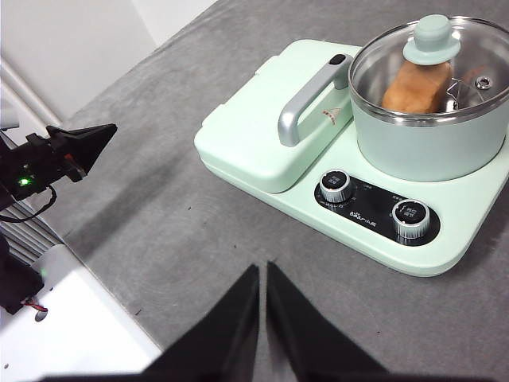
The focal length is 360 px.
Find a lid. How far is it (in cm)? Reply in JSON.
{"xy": [478, 89], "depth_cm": 32.7}
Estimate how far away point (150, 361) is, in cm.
40.6
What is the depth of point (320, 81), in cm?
42.2
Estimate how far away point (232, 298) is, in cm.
9.5
